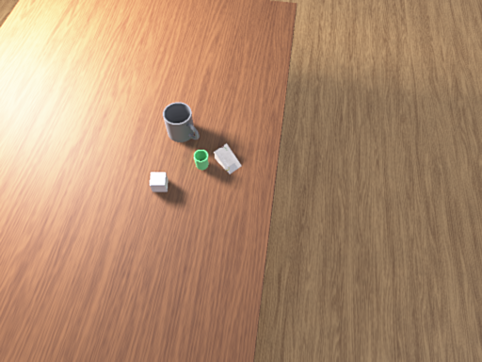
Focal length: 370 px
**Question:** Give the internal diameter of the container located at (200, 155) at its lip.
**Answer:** 3.3 cm.

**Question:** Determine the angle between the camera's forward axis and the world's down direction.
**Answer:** 29°.

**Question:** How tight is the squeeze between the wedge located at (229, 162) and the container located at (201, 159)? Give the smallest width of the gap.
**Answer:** 2.1 cm.

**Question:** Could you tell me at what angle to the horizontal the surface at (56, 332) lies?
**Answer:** 0°.

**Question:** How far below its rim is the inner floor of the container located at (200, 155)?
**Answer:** 4.3 cm.

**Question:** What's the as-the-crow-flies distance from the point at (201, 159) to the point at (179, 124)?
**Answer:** 11.0 cm.

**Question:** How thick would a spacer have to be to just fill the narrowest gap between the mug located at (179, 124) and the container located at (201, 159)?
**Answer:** 4.2 cm.

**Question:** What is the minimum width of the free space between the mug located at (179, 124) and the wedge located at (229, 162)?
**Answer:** 5.9 cm.

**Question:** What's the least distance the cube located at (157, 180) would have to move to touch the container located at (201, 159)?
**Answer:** 8.0 cm.

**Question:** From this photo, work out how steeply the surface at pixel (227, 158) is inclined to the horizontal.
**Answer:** 27°.

